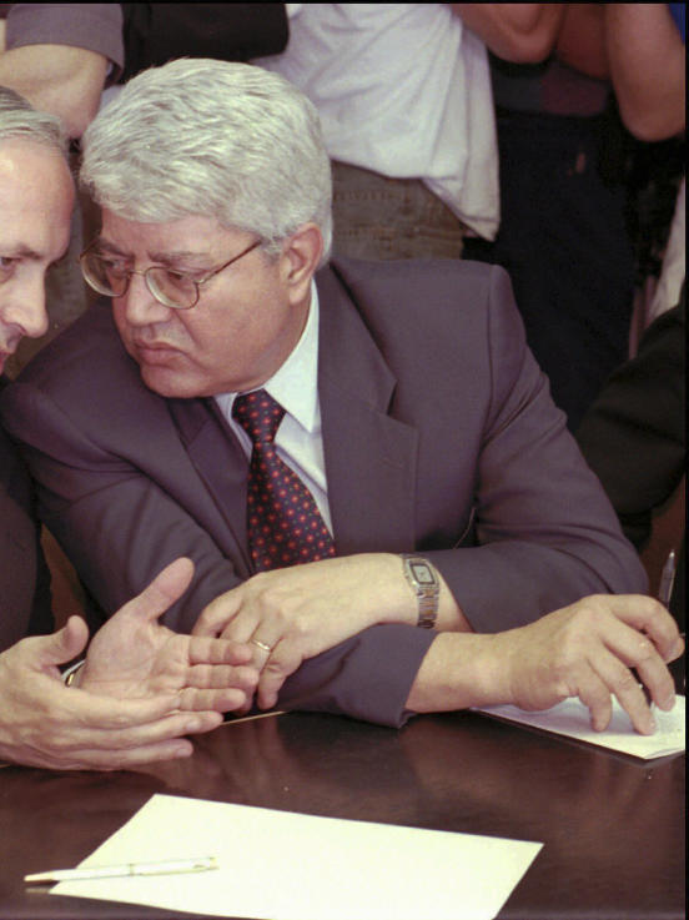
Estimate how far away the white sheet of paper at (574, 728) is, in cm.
336.3
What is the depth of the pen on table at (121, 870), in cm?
306.1
